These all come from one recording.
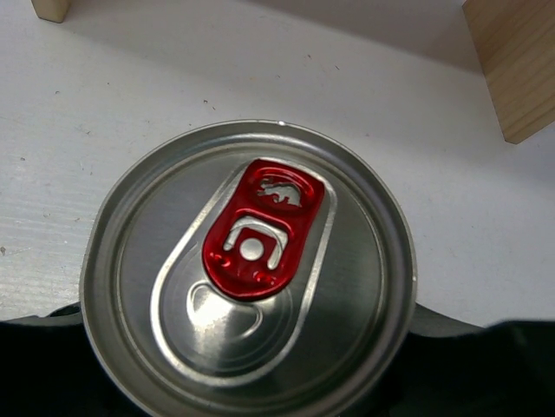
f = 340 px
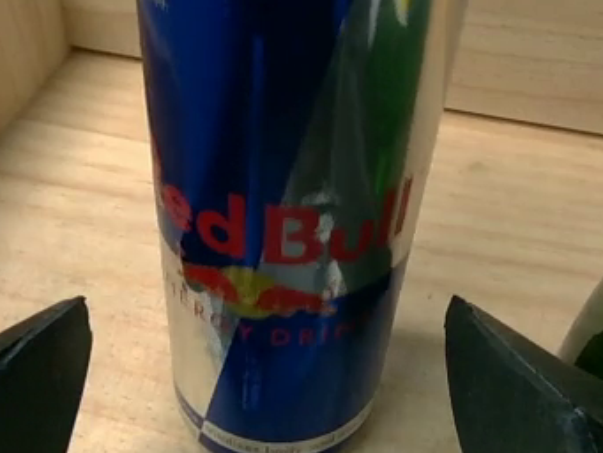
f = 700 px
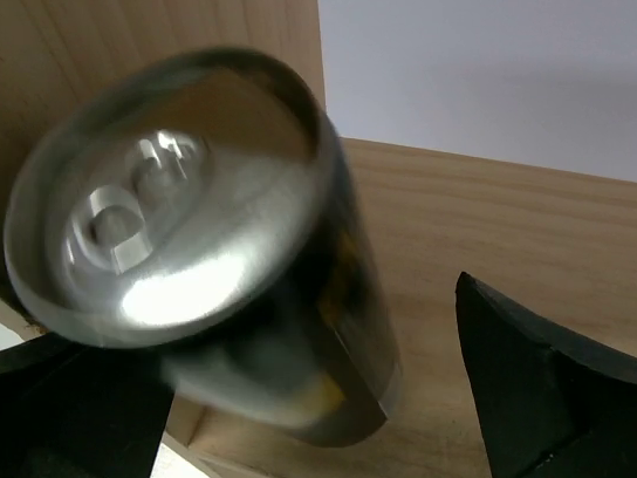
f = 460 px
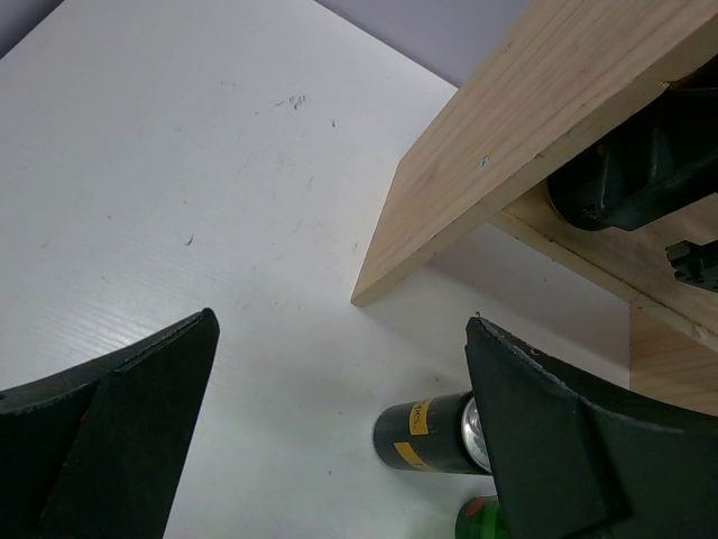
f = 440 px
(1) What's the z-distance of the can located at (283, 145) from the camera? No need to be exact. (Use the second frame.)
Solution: 10 centimeters
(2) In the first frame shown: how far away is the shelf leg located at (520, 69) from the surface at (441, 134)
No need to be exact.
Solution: 11 centimeters
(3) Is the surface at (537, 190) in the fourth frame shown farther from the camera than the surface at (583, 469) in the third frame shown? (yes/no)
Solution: yes
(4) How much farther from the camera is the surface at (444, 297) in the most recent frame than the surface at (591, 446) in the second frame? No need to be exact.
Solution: 41 centimeters
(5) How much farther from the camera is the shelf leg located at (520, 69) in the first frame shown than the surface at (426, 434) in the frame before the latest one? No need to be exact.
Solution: 12 centimeters
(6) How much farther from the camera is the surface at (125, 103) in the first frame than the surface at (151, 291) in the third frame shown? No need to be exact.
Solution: 14 centimeters
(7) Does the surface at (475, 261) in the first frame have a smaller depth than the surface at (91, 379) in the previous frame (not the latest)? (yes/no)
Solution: no
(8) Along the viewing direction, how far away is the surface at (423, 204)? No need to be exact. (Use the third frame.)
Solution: 25 centimeters
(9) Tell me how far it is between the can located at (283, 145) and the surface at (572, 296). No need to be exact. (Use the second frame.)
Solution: 14 centimeters
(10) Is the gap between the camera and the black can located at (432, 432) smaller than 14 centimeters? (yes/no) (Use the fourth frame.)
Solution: no
